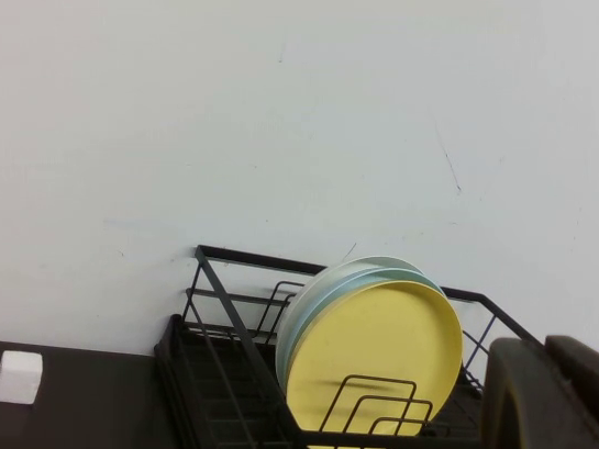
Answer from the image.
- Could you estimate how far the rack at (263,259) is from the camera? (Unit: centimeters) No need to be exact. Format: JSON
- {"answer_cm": 74}
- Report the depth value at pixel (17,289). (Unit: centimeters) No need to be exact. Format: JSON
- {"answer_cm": 66}
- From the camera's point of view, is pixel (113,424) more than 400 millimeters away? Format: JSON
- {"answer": true}
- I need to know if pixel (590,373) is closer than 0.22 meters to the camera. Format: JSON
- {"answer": true}
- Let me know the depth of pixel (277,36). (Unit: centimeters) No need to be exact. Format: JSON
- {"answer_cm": 65}
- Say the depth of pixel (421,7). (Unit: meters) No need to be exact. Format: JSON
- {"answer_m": 0.69}
